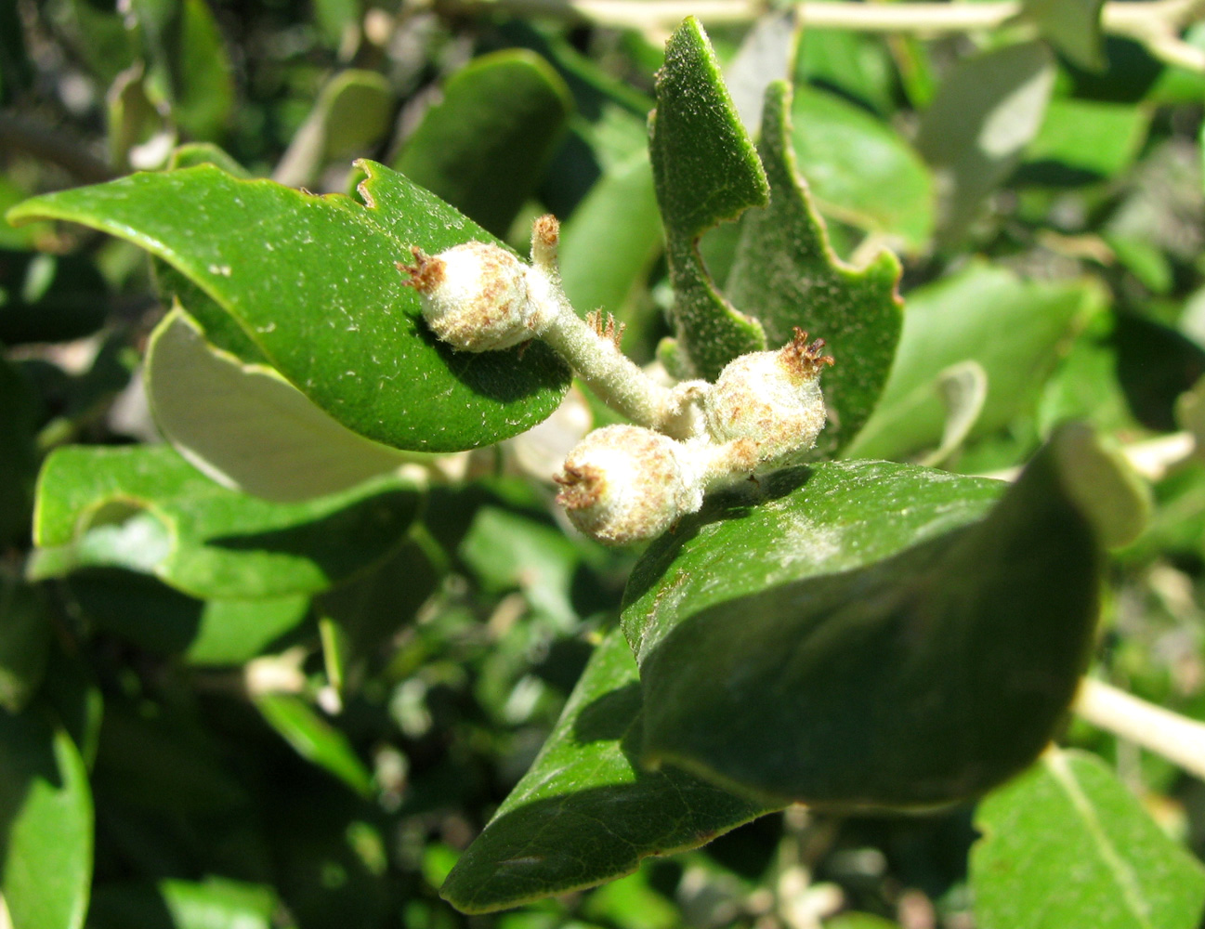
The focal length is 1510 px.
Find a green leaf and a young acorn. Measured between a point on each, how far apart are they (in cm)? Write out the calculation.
Green leaf: at (869, 630), depth ≈ 7.6 cm
Young acorn: at (644, 481), depth ≈ 8.9 cm
Gap in the image plane ≈ 1.3 cm
Depth gap = 8.9 - 7.6 = 1.3 cm
Distance = sqrt(gap in the image plane^2 + depth gap^2) = sqrt(1.3^2 + 1.3^2) = 1.8 cm
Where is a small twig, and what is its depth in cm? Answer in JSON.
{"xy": [607, 353], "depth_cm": 9.9}
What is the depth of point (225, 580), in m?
0.132
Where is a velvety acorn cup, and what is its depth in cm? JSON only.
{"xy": [475, 296], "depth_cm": 9.0}
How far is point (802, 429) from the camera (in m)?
0.093
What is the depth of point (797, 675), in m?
0.076
